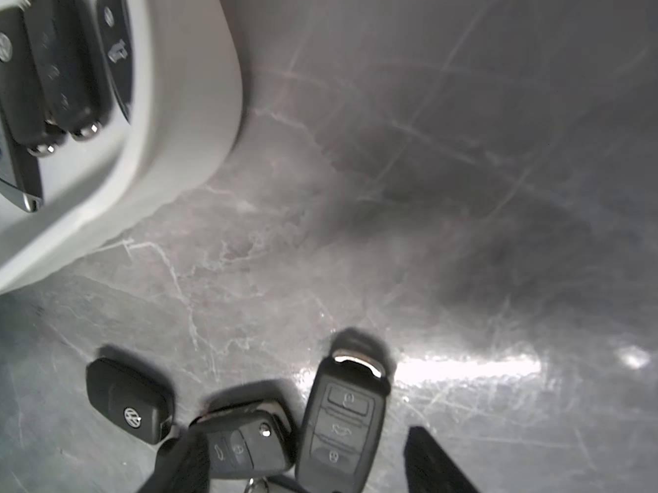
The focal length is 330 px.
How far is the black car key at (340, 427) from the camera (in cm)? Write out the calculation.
Real size ≈ 3.2 cm
Opposite edges: (304, 419), (378, 437)
Size in pixels = √((378 − 304)² + (437 − 419)²) = 76 px
Depth = focal length × real size / size in pixels = 330 × 3.2 / 76 = 13.9 cm
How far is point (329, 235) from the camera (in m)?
0.14
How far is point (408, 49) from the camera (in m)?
0.12
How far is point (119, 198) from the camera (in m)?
0.10
